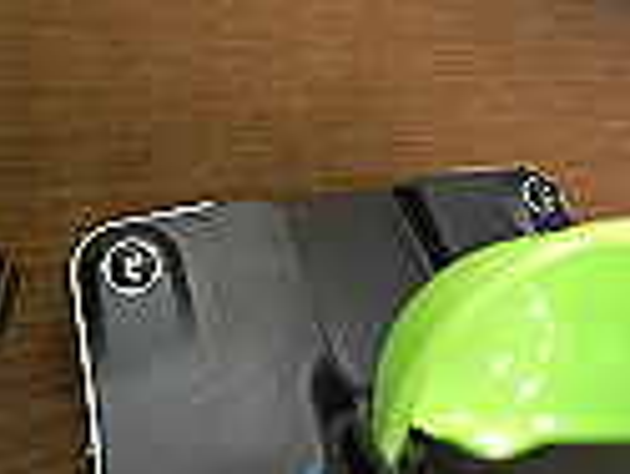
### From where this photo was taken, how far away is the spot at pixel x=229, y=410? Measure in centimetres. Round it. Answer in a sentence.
The z-distance from the camera to the spot at pixel x=229, y=410 is 43 centimetres.

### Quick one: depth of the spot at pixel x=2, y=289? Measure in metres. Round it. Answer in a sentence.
The range from the camera to the spot at pixel x=2, y=289 is 0.63 metres.

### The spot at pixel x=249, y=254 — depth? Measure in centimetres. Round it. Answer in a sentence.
The spot at pixel x=249, y=254 sits 49 centimetres from the camera.

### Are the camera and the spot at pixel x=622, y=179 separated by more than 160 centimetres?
no

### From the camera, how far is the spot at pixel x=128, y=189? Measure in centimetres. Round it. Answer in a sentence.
Seen from the camera, the spot at pixel x=128, y=189 lies at a depth of 78 centimetres.

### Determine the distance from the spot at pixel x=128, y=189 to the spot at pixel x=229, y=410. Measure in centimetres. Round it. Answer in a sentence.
The 3D distance between the spot at pixel x=128, y=189 and the spot at pixel x=229, y=410 comes to 49 centimetres.

